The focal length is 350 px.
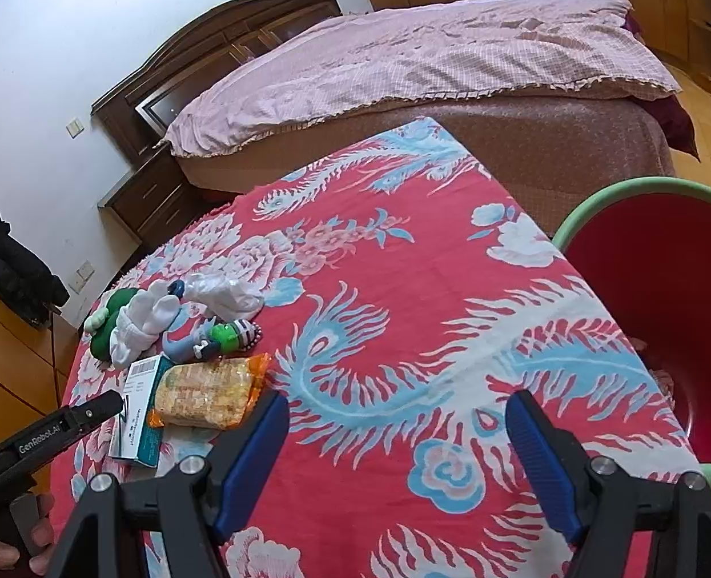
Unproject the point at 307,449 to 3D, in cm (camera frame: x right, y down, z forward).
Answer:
(-2.7, 8.4, 17.0)

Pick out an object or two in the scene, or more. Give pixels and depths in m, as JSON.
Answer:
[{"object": "red bin", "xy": [697, 318], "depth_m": 0.232}]

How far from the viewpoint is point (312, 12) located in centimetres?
207.8

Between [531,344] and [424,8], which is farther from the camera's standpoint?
[424,8]

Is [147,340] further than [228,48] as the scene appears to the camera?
No

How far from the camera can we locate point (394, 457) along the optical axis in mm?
150

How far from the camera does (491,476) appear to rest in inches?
4.93

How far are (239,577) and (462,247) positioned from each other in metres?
0.24

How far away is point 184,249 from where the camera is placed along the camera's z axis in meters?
0.39

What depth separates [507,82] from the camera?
0.54 m

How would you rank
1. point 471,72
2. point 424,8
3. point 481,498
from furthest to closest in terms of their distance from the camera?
point 424,8, point 471,72, point 481,498

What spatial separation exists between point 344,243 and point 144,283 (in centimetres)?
29.6

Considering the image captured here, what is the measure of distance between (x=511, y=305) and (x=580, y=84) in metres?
0.54

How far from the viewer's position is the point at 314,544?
0.441ft

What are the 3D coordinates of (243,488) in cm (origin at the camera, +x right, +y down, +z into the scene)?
(-3.0, 5.0, 7.6)

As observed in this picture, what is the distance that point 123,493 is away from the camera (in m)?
0.07

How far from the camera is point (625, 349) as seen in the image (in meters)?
0.13

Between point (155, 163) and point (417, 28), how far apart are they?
134.7 centimetres
